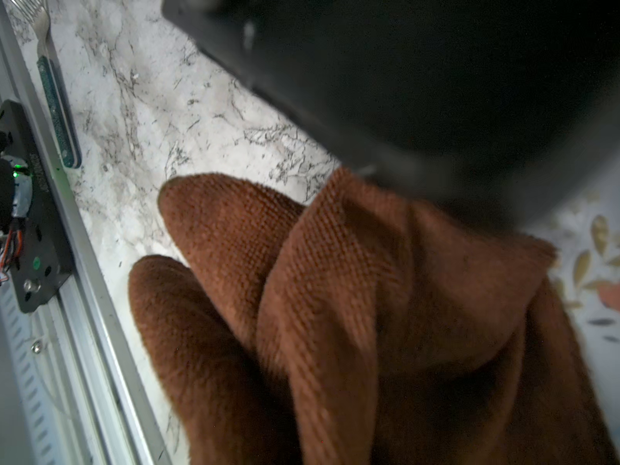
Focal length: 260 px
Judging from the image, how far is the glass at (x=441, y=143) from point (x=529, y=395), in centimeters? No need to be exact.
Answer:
Not in this picture
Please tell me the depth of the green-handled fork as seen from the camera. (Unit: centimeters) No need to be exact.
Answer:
~23 centimetres
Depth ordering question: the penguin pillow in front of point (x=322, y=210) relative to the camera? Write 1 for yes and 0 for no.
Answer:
Penguin pillow not visible
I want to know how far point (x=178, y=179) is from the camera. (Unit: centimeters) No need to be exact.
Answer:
~8 centimetres
